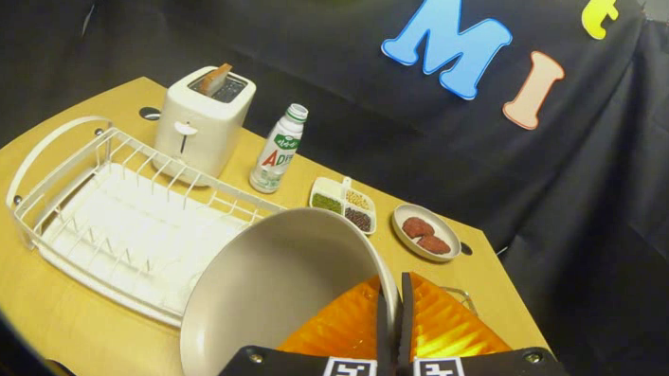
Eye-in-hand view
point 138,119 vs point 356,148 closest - Point 138,119
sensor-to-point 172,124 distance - 0.228 metres
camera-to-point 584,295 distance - 0.424 metres
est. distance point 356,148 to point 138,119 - 0.335 metres
